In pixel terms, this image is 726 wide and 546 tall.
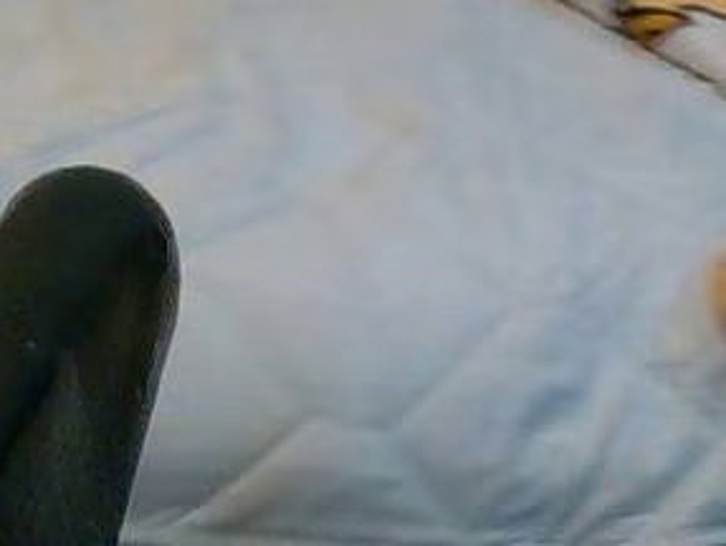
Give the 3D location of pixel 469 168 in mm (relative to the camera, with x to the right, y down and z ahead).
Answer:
(57, -56, 544)

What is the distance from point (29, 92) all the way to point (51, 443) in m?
0.53

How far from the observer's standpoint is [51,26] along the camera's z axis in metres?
0.63

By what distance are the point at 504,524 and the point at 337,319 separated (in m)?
0.11

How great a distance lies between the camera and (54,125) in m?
0.53

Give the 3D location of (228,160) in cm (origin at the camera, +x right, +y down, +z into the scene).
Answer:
(-6.7, -5.7, 52.3)

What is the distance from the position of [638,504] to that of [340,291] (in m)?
0.16

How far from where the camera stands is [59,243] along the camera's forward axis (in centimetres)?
8.9

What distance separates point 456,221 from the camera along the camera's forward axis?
0.50m

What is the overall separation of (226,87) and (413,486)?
268mm

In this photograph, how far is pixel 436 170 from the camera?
0.54m

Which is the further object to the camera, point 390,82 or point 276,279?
point 390,82

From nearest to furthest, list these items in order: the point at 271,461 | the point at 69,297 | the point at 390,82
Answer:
the point at 69,297
the point at 271,461
the point at 390,82

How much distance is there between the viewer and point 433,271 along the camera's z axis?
47.2 centimetres

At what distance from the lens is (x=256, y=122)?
0.56 metres

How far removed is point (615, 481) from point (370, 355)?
118 millimetres

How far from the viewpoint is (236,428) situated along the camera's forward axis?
16.75 inches

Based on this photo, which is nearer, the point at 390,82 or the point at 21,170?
the point at 21,170

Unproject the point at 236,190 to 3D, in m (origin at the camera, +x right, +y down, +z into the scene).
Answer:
(-0.061, -0.040, 0.503)

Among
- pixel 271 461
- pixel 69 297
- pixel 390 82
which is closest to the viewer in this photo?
pixel 69 297

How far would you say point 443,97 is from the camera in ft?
2.00

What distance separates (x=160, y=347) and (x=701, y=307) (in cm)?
41.4

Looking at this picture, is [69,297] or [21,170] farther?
[21,170]
